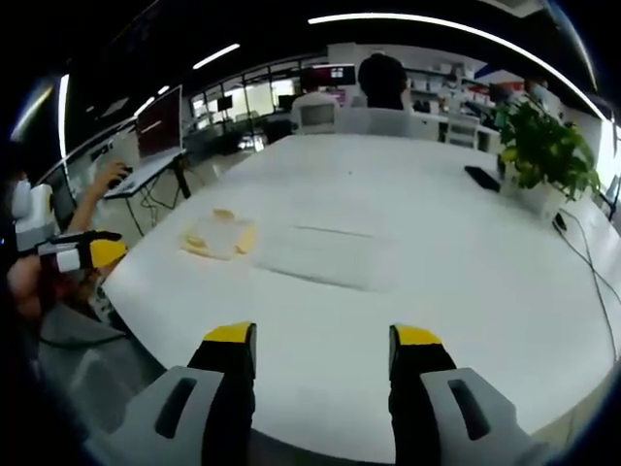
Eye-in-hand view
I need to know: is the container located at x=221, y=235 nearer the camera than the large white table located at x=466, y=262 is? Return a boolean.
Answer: False
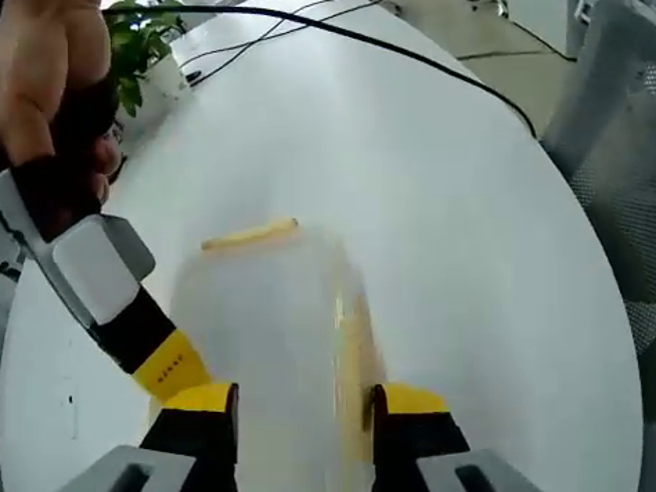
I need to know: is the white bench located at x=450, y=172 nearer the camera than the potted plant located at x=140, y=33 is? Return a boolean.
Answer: True
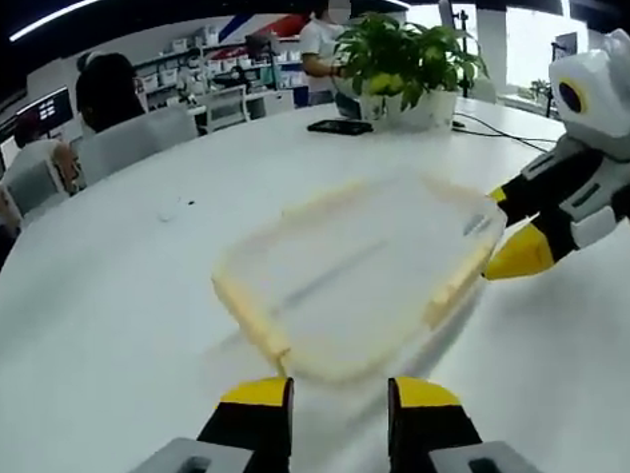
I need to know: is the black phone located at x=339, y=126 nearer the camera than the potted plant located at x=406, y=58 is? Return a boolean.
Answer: False
